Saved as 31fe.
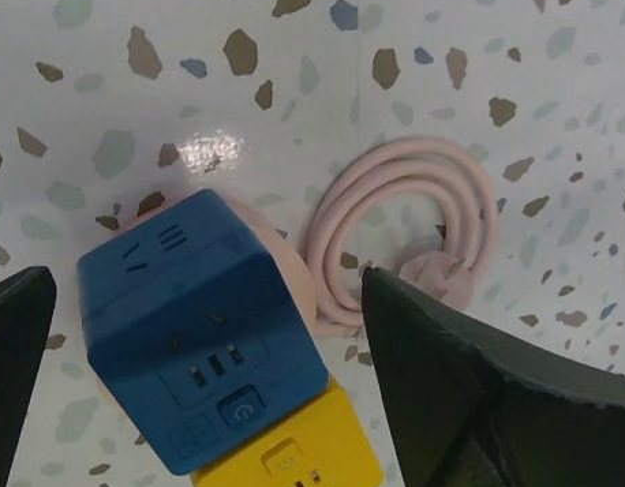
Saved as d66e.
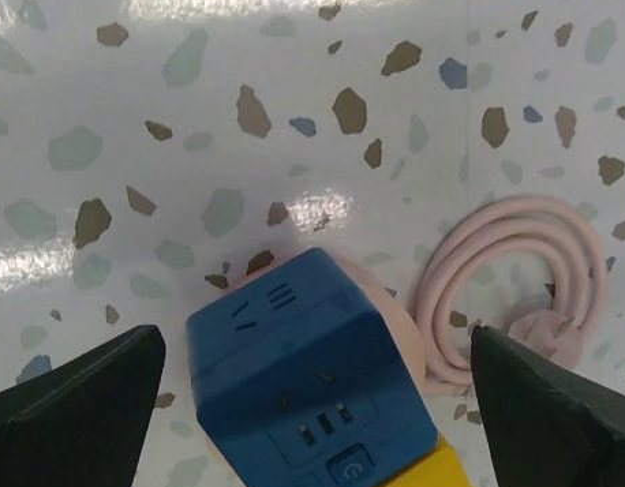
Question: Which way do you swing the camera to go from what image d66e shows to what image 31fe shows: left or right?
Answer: right

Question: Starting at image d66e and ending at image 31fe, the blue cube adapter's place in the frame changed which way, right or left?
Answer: left

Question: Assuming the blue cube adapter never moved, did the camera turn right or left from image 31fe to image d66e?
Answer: left

